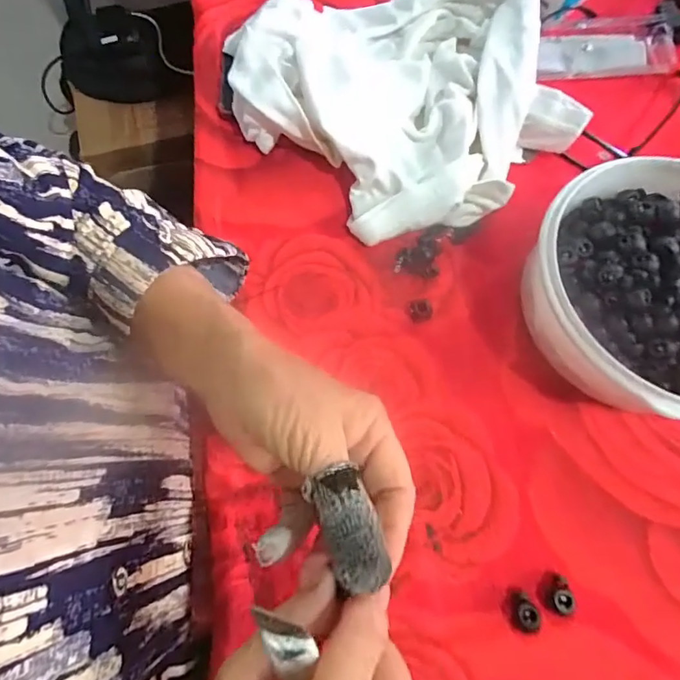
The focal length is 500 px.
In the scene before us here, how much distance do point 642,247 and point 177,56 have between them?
33.15 inches

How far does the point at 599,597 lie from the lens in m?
0.326

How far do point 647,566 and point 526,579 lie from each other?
7.3 cm

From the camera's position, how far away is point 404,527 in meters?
0.240

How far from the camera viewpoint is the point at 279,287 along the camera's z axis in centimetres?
36.3

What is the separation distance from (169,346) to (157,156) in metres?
0.552

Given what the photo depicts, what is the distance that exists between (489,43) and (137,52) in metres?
0.607

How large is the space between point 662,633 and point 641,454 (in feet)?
0.314

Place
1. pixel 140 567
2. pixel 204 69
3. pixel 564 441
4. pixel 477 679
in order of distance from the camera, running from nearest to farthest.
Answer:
pixel 140 567 < pixel 477 679 < pixel 564 441 < pixel 204 69

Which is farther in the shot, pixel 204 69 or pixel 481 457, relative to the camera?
pixel 204 69

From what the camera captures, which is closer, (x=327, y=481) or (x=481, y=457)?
(x=327, y=481)

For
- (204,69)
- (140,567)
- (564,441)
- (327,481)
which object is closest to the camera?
(327,481)

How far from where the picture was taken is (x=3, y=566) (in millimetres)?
186

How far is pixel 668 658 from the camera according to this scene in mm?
317

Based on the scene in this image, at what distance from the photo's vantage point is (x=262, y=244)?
36.8 cm

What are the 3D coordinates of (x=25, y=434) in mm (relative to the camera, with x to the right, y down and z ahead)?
(-125, 35, 199)

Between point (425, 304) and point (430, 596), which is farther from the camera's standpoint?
point (425, 304)

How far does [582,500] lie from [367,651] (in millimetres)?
201

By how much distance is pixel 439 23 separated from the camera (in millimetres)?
402

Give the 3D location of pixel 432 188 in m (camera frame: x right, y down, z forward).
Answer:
(0.066, -0.114, 0.350)

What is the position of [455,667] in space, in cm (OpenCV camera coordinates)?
(6.3, 17.6, 31.5)

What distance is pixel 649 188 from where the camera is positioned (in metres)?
0.334

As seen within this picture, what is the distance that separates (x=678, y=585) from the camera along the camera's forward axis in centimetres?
32.9
